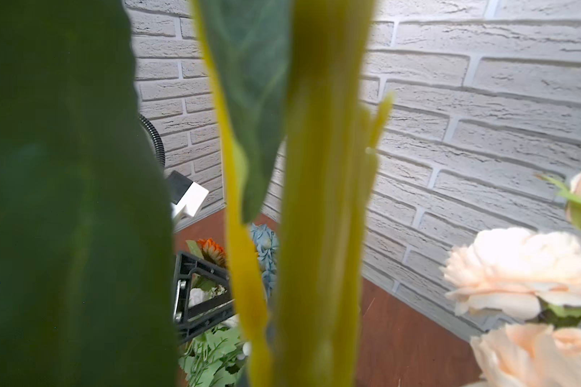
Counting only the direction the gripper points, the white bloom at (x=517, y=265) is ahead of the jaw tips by 3.5 cm.
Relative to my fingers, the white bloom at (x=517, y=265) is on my right.
